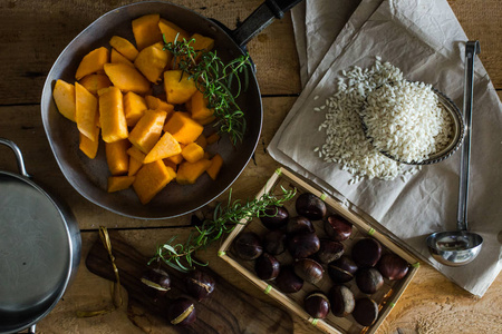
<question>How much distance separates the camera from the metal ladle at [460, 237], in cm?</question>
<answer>Roughly 70.3 cm</answer>
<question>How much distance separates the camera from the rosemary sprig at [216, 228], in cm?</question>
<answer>Roughly 68.5 cm</answer>
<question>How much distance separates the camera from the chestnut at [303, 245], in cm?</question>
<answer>Roughly 68.7 cm</answer>
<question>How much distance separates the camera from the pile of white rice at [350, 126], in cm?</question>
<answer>Roughly 70.8 cm</answer>
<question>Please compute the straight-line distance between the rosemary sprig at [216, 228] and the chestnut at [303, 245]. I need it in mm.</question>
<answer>Roughly 93 mm</answer>
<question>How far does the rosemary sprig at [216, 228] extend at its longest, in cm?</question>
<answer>Roughly 17.1 cm</answer>
